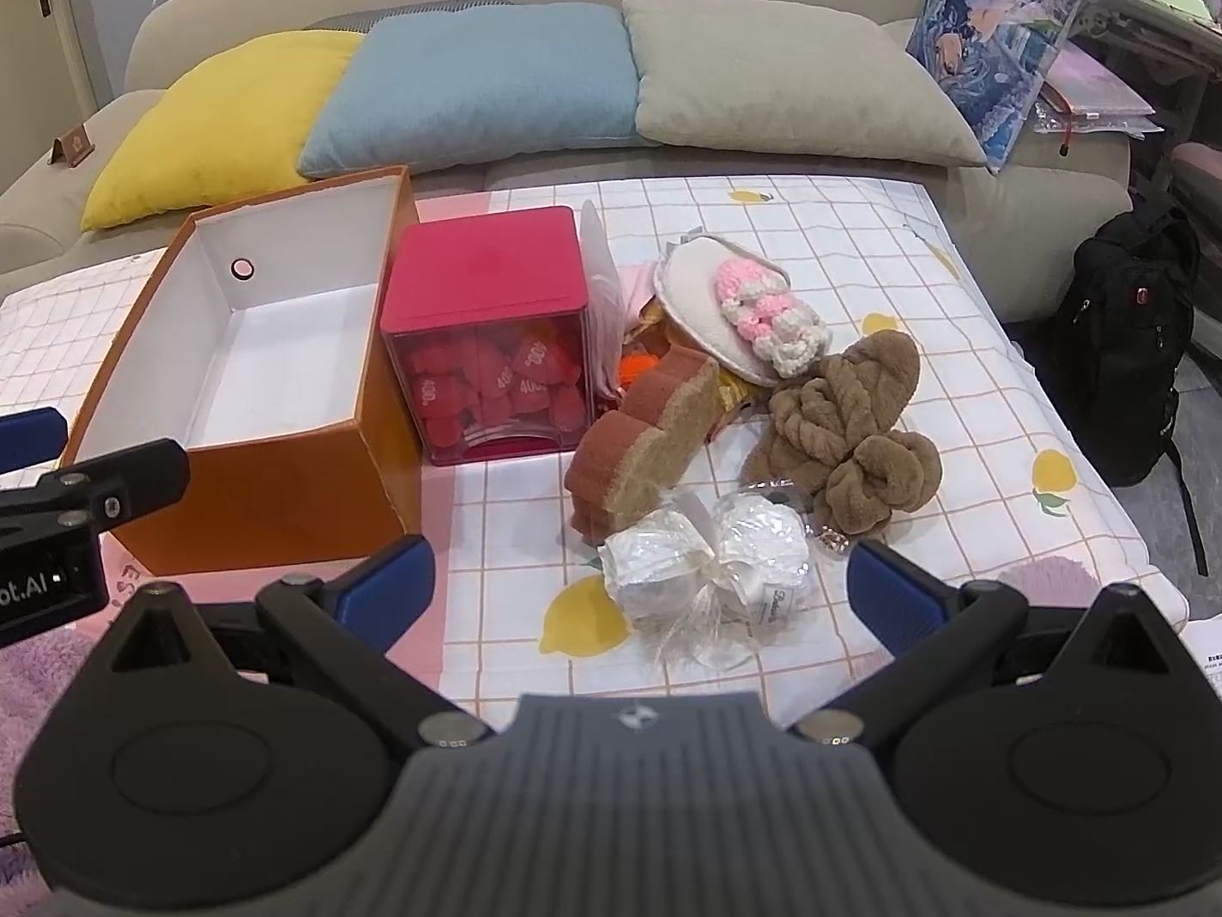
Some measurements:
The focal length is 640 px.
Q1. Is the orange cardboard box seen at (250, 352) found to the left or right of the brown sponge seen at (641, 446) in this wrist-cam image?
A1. Left

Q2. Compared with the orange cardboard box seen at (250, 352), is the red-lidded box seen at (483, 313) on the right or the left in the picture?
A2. Right

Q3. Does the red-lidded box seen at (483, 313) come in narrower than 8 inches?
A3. Yes

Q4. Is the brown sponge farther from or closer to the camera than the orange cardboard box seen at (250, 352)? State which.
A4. Closer

